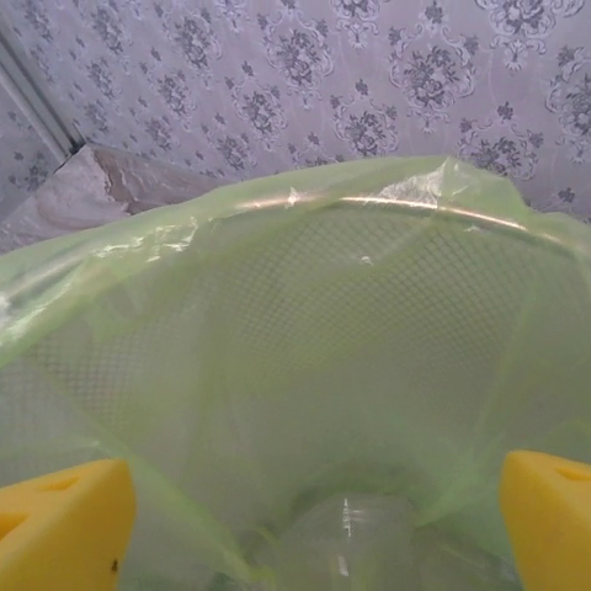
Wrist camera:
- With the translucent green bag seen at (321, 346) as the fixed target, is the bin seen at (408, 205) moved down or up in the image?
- Down
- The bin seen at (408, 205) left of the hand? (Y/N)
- N
